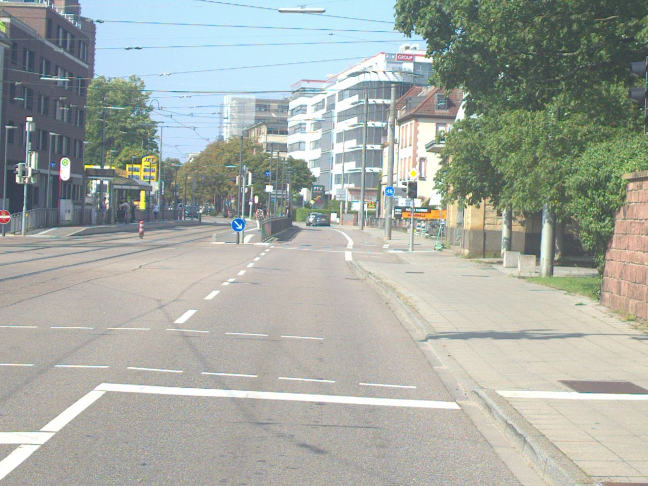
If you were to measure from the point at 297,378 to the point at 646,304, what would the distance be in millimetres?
9492

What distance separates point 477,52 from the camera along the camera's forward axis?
30754mm

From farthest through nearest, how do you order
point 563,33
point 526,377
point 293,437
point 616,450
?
point 563,33 > point 526,377 > point 293,437 > point 616,450

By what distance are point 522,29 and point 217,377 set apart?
48.5 feet

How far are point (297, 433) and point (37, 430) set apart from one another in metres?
1.74

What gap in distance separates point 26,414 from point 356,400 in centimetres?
288

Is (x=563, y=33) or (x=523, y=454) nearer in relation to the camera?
(x=523, y=454)

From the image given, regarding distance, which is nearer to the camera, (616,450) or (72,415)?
(616,450)

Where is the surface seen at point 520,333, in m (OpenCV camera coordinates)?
(2.45, 1.12, 20.87)

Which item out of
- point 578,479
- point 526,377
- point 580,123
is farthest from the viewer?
point 580,123

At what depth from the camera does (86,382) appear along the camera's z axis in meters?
13.9

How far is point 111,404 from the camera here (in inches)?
488

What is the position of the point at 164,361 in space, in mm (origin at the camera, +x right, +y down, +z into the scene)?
(-1511, 1115, 15917)

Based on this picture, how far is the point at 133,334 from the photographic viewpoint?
61.8 feet

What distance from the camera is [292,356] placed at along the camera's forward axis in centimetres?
1706

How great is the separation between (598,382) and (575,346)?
475cm

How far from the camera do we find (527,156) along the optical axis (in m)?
44.9

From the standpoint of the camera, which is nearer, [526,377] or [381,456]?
[381,456]

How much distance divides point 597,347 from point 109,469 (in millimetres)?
11013

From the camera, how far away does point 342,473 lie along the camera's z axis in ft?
32.0

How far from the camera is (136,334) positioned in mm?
18940

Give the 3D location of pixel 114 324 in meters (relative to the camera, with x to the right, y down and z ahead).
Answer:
(-2.56, 0.99, 20.50)

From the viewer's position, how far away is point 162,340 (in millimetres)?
18236
